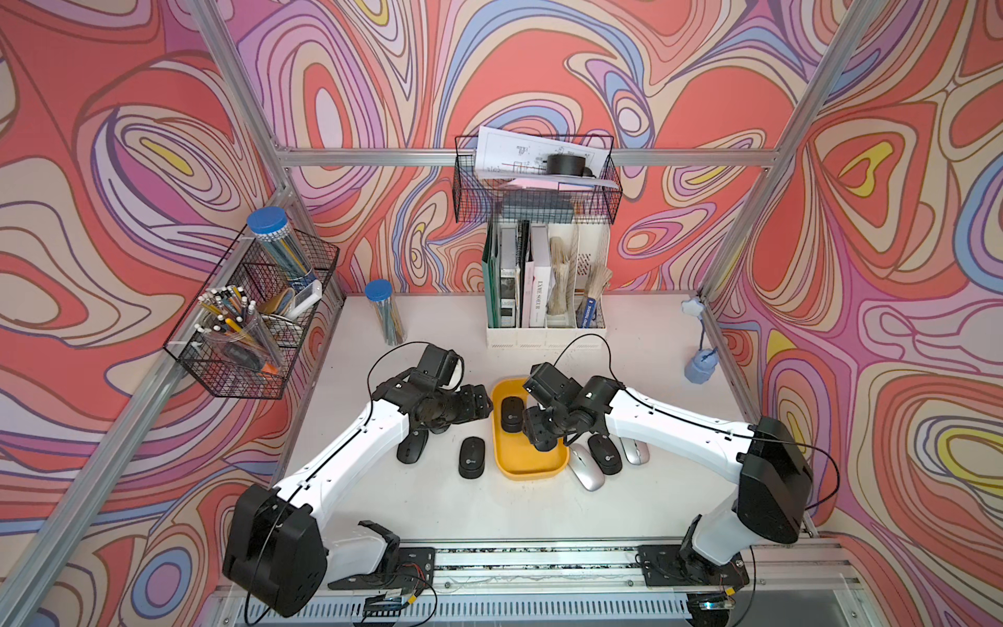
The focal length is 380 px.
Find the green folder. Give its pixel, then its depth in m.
(491, 264), 0.883 m
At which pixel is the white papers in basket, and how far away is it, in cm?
(498, 152), 86.9 cm
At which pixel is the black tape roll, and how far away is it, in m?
(557, 165), 0.840 m
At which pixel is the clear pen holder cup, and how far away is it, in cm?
(226, 314), 60.9 cm
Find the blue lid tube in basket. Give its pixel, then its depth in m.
(270, 227), 0.706 m
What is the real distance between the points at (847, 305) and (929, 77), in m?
0.38
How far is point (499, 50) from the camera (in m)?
0.78
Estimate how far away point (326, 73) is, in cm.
79.6
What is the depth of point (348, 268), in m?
1.19
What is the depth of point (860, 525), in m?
0.73
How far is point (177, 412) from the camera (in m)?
0.66
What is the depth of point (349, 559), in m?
0.55
